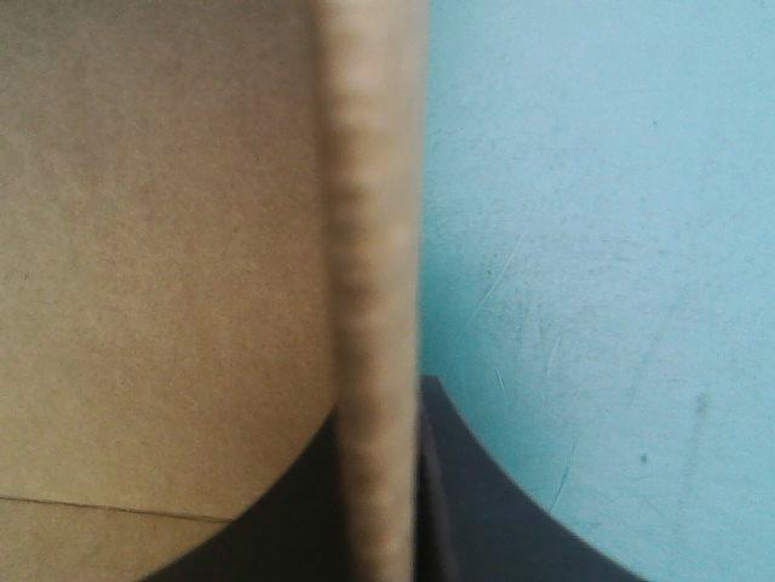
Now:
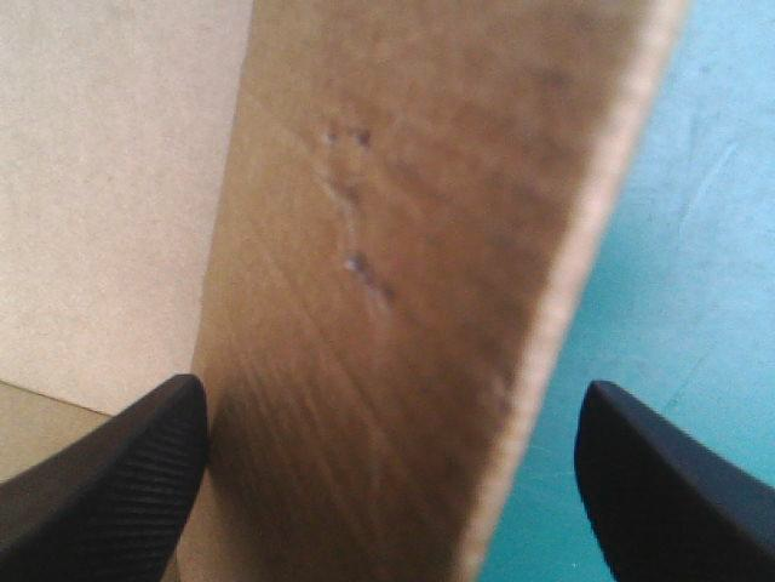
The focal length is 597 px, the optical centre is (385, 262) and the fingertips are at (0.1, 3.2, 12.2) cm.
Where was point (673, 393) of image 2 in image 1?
[566, 463]
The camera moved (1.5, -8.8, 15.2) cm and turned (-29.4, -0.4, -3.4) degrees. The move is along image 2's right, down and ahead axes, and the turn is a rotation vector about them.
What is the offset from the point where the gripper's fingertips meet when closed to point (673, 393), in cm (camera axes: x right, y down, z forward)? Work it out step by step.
In image 1: (566, 463)
Lens distortion: small
Without the rotation = (566, 463) rotated by (29.4, 0.4, 3.4) degrees = (561, 159)
Shift in y = 159 - 393 = -234 px
Pixels from centre = 159 - 262 = -103 px
Depth = (focal length * move down - pixels from centre * move ahead) / shift = (597 * (-8.8) - (-103) * 15.2) / (-234) = (-5253.6 - (-1565.6)) / (-234) = -3688 / (-234) = 15.8 cm
Right of the camera = (x - centre x) * depth / focal length = (673 - 385) * 15.8 / 597 = 7.6 cm
Down from the camera = (y - centre y) * depth / focal length = (393 - 262) * 15.8 / 597 = 3.5 cm
From the fingertips = (right, down, depth) - fingertips = (7.6, 3.5, 15.8) - (0.1, 3.2, 12.2) = (7.5, 0.3, 3.6) cm
Between the fingers? no
